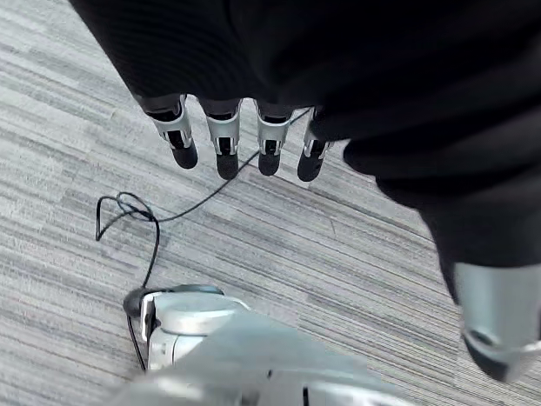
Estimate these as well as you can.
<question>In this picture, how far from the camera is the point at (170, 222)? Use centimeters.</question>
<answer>Roughly 57.5 cm</answer>
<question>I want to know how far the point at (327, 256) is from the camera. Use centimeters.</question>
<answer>Roughly 60.7 cm</answer>
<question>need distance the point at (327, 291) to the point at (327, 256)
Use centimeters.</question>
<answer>Roughly 8.0 cm</answer>
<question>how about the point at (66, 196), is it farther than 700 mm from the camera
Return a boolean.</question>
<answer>False</answer>
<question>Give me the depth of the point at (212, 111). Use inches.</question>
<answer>Roughly 5.3 in</answer>
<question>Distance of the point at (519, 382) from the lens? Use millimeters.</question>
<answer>Roughly 608 mm</answer>
